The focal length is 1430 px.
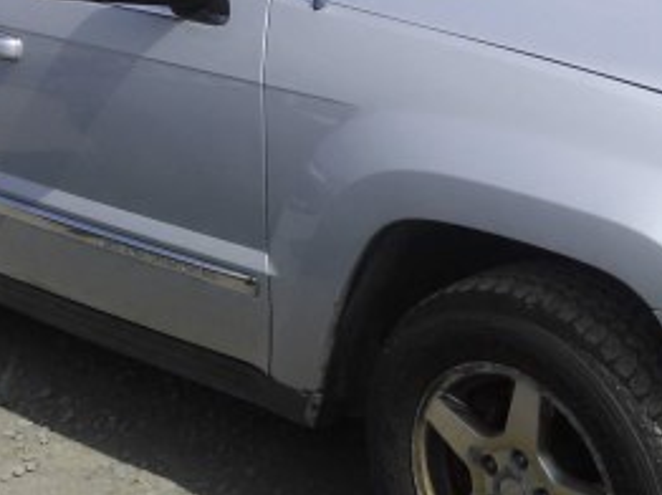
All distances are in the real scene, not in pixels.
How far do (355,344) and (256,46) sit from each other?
676 mm

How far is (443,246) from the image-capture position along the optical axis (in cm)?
292

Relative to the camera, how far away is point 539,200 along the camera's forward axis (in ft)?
8.41

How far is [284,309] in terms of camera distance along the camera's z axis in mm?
3149

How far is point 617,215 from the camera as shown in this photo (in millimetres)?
2455

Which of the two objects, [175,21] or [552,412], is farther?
[175,21]

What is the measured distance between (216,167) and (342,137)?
0.41 metres

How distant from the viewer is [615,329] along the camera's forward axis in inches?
100

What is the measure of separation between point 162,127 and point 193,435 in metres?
1.15

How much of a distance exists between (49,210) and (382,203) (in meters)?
1.20

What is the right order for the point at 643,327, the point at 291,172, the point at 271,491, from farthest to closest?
the point at 271,491 > the point at 291,172 > the point at 643,327

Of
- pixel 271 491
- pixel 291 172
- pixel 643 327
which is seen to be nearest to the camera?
pixel 643 327

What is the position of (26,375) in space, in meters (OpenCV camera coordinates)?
(-0.95, 0.40, 4.66)

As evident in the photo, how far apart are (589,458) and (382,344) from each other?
0.59m

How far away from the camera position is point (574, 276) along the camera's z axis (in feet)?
8.64

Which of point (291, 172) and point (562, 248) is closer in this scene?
point (562, 248)

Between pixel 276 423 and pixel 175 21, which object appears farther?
pixel 276 423

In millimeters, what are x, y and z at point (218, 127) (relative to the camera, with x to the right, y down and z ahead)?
(-245, -265, 3194)

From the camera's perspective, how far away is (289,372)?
3.22 metres

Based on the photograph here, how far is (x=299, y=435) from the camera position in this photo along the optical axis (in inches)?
162

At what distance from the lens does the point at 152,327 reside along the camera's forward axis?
3576mm

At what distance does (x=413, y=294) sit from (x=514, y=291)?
452mm

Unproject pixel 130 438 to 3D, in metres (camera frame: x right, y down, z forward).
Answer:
(-0.56, 0.54, 4.16)
